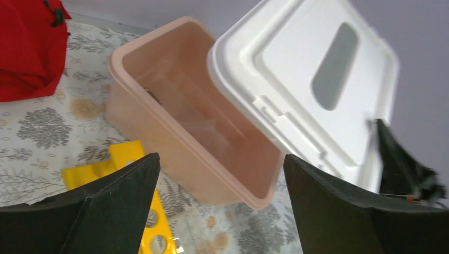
From the camera's view, to reach the lid located at column 303, row 65, which way must the floral-print table cover located at column 58, row 135 travel horizontally?
Right.
On screen, relative to the lid located at column 303, row 65, is the floral-print table cover located at column 58, row 135 up or down?
Down.
In this wrist-camera image, is the floral-print table cover located at column 58, row 135 farther from the camera than the lid located at column 303, row 65 or closer to it?
Farther.
